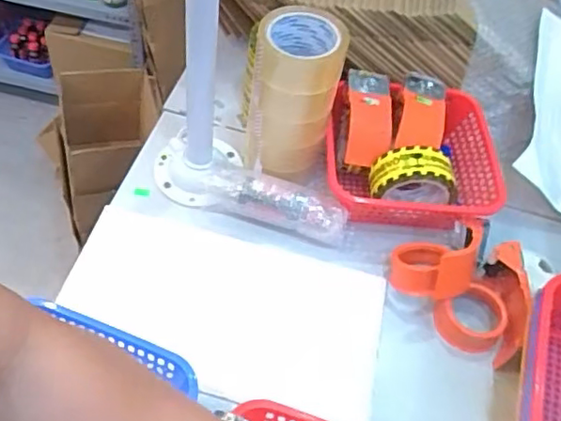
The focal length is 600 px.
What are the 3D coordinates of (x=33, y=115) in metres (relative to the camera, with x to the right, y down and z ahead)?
(-0.769, -0.297, 1.796)

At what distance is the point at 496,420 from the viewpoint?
0.680 meters

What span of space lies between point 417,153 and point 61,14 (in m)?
1.212

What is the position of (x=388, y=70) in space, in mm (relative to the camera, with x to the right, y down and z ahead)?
(154, -203, 879)

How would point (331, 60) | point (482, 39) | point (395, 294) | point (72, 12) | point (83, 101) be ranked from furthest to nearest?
point (72, 12) → point (83, 101) → point (482, 39) → point (395, 294) → point (331, 60)

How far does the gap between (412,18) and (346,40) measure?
218 millimetres

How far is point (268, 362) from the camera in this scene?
75.9 centimetres

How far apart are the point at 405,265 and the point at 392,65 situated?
31.1 centimetres

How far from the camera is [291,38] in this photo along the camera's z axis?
0.729 m

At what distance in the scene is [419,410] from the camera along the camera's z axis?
0.691 meters

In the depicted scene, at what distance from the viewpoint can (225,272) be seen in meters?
0.788

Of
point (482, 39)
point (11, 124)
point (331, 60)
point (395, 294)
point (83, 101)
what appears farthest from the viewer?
point (11, 124)

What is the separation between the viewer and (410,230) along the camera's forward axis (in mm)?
816

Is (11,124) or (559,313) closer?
(559,313)

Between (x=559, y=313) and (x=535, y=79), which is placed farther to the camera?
(x=535, y=79)

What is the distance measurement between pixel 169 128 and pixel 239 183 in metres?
0.179

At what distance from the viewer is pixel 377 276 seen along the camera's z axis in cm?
76.7

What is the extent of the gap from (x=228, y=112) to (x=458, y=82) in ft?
1.115

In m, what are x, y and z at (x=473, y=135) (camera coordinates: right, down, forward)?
(0.272, -0.107, 0.882)

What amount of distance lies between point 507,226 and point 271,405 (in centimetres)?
44.6

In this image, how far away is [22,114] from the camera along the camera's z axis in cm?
180.4

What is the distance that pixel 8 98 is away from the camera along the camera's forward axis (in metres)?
1.823

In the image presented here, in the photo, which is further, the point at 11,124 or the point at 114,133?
the point at 11,124
